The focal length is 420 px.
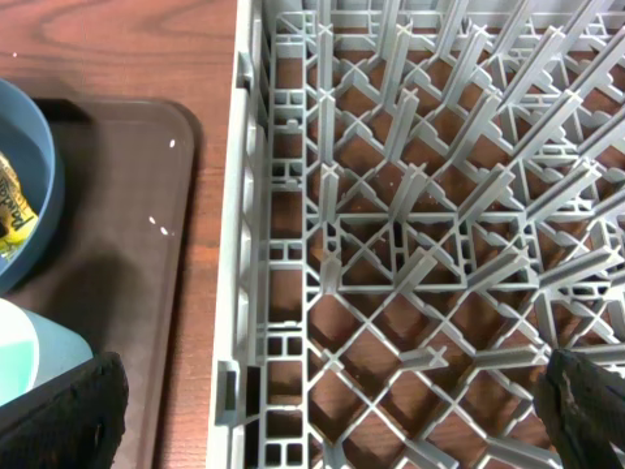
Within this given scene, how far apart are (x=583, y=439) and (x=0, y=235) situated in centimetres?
36.4

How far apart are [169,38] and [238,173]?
0.776 feet

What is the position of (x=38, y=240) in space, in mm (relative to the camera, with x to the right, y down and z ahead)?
(-186, 4, 292)

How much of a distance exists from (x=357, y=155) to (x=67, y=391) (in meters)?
0.296

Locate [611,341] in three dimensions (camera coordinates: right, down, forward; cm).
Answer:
(20.8, 7.5, 28.4)

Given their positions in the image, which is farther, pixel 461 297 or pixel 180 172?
pixel 180 172

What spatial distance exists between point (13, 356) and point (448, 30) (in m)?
0.396

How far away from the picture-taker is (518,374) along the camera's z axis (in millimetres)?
286

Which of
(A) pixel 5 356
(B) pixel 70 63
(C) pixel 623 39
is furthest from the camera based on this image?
(B) pixel 70 63

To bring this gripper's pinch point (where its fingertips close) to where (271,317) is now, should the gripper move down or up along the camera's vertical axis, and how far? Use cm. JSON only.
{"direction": "down", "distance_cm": 2.5}

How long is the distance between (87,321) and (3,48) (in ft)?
0.905

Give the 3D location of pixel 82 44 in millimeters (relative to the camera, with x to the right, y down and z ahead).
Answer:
(-213, -176, 395)

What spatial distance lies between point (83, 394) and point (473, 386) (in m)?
0.268

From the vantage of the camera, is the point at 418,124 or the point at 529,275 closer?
the point at 529,275

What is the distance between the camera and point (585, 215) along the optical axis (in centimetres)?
31.2

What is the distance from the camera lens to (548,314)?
0.290 meters

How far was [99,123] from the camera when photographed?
1.199ft

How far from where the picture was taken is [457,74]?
317mm

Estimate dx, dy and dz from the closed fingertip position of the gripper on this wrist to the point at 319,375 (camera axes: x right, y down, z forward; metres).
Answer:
(0.002, 0.060, 0.188)

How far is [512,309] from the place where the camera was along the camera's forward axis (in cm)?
29.2

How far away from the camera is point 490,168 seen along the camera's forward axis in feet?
1.110

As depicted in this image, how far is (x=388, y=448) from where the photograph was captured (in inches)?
11.01

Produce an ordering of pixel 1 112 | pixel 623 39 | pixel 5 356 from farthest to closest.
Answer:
pixel 1 112 > pixel 623 39 > pixel 5 356

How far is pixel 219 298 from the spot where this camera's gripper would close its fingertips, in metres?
0.129

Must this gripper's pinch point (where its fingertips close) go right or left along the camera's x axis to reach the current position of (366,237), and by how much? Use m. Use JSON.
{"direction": "right", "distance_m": 0.038}

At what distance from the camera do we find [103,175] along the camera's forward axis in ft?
1.147

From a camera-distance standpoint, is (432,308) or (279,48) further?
(279,48)
